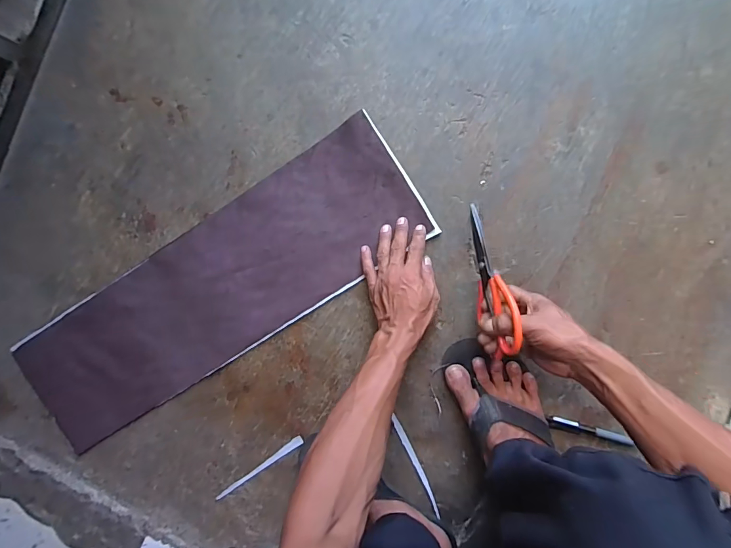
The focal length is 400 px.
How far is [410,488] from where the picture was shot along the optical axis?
0.624 metres

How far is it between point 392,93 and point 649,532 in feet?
1.847

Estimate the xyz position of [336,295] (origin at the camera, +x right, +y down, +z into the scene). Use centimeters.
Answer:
(-4.4, 3.3, 61.3)

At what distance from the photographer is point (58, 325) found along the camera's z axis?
64.8cm

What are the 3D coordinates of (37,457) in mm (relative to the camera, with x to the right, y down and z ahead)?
(-548, 306, 675)

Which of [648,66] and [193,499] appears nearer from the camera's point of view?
[648,66]

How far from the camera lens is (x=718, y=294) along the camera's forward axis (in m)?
0.558

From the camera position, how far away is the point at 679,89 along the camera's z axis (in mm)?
550

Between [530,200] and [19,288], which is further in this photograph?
[19,288]

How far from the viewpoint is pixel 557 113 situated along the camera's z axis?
1.870ft

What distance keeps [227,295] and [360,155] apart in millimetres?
291

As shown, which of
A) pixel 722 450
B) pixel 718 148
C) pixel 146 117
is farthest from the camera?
pixel 146 117

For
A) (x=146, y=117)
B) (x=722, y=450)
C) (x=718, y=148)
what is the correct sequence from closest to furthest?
(x=722, y=450) → (x=718, y=148) → (x=146, y=117)

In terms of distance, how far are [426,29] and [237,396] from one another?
0.622 meters

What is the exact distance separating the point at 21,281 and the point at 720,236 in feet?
3.436

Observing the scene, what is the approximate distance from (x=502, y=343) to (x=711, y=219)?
34.1cm

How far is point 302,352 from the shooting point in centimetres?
62.5

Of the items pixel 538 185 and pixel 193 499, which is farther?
pixel 193 499

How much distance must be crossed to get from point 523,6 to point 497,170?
0.226 m

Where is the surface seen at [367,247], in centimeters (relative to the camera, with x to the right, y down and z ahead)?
(0.2, -3.9, 59.8)

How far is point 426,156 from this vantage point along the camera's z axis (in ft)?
1.936

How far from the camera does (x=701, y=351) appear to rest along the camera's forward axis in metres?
0.558

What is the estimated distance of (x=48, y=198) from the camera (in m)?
0.640
